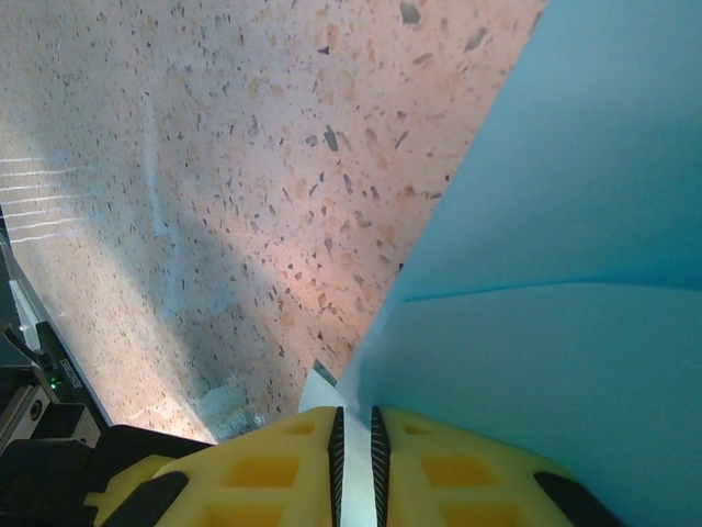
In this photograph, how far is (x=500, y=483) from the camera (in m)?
0.060

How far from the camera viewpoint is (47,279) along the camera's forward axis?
1.246 ft

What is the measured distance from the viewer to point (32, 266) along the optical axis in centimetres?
42.6

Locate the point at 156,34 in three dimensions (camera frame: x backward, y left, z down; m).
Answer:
(-0.125, 0.058, -0.068)

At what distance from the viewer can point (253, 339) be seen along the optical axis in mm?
128

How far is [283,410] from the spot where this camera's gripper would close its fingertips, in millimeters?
40

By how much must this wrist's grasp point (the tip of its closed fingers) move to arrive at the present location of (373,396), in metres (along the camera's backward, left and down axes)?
(0.000, -0.003, -0.007)

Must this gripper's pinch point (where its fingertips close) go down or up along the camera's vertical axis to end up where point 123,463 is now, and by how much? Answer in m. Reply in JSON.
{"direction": "down", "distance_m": 0.019}

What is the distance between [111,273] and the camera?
0.223m

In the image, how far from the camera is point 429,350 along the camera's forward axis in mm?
78

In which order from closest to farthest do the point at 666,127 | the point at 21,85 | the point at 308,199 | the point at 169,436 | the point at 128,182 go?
the point at 666,127 → the point at 308,199 → the point at 169,436 → the point at 128,182 → the point at 21,85

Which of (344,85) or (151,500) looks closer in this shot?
(151,500)

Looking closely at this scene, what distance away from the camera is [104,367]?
293 millimetres

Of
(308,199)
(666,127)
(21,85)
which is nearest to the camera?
(666,127)

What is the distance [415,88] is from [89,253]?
0.789 feet

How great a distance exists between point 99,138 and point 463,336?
184 mm

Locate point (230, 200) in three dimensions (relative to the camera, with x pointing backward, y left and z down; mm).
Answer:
(-117, 33, -18)

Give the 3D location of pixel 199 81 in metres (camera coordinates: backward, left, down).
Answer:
(-0.114, 0.041, -0.050)

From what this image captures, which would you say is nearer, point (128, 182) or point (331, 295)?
point (331, 295)

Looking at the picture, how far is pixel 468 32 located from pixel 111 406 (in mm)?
345

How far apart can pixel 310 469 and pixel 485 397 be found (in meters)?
0.030

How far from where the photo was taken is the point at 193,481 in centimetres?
6.0

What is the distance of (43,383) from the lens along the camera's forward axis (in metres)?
0.136

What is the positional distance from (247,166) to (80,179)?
0.162 metres

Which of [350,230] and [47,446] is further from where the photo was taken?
[47,446]

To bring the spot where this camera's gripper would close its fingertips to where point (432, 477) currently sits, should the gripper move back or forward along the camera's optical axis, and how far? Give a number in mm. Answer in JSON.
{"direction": "back", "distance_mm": 22}

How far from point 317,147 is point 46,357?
0.455 m
